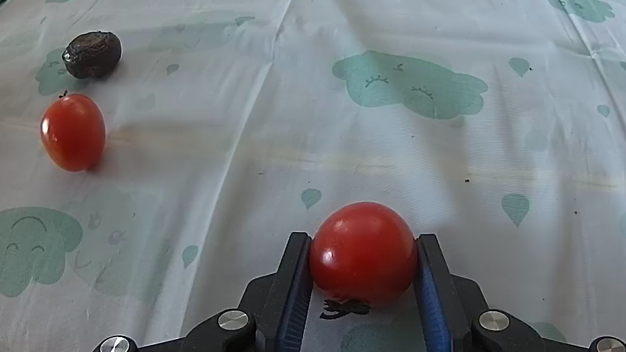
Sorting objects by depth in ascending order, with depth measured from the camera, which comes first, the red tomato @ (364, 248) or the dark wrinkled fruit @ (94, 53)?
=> The red tomato
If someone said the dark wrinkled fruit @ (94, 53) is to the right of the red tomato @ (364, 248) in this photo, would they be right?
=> No
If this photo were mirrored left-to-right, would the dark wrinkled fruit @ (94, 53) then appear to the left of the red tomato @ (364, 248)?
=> No
